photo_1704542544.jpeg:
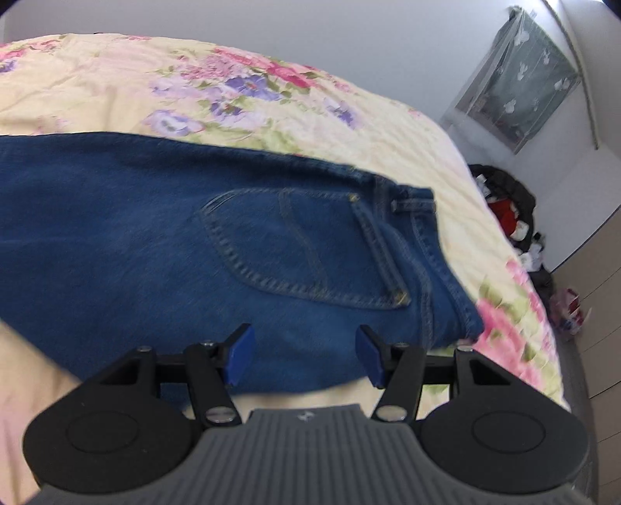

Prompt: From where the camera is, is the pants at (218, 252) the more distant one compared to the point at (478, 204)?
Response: No

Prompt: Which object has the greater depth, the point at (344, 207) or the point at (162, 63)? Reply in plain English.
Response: It would be the point at (162, 63).

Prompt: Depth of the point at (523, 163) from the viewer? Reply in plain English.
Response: About 1.966 m.

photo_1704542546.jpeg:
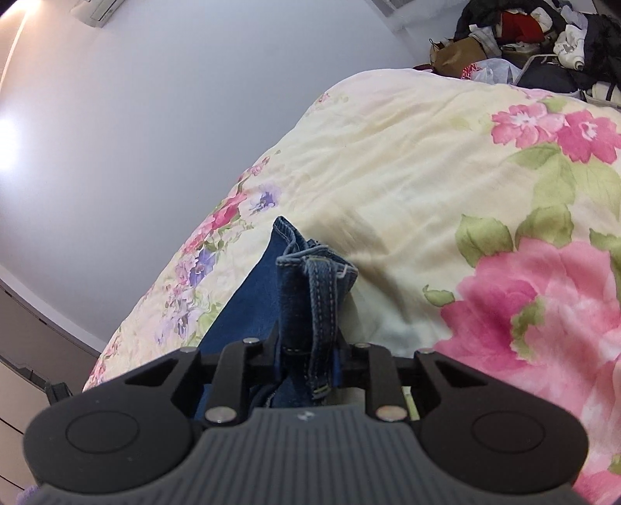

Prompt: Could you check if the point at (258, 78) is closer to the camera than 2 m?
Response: Yes

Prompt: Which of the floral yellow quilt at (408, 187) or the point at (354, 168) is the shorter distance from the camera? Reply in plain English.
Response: The floral yellow quilt at (408, 187) is closest.

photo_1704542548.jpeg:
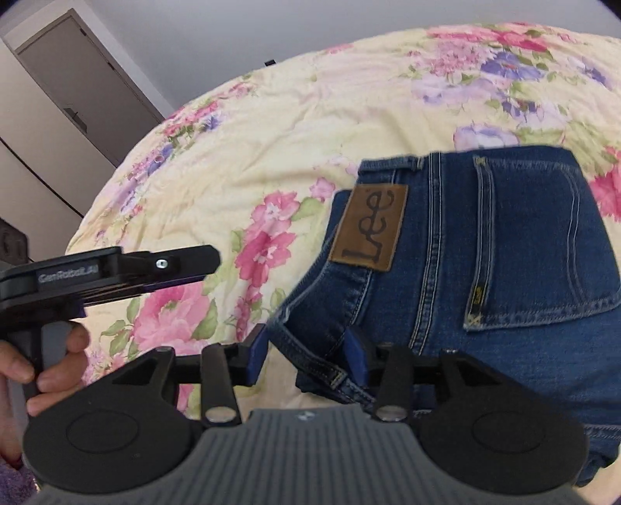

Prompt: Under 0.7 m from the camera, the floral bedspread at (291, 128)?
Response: Yes

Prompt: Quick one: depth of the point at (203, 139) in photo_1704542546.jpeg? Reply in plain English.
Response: About 1.571 m from the camera.

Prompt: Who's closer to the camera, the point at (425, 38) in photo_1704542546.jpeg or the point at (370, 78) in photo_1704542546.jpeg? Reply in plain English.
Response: The point at (370, 78) in photo_1704542546.jpeg is the nearer one.

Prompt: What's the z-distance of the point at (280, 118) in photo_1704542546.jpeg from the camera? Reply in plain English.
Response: It's 1.581 m away.

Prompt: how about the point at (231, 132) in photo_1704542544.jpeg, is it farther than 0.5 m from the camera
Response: No

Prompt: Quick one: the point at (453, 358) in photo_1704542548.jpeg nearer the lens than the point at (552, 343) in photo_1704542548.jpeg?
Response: Yes

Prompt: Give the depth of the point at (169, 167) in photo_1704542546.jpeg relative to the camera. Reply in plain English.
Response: Estimated at 1.639 m.

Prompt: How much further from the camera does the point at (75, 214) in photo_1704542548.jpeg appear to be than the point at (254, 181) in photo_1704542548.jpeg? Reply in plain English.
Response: Close to 1.012 m.

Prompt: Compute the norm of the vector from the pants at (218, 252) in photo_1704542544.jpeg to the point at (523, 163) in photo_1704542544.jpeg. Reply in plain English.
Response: Around 2.791 m.

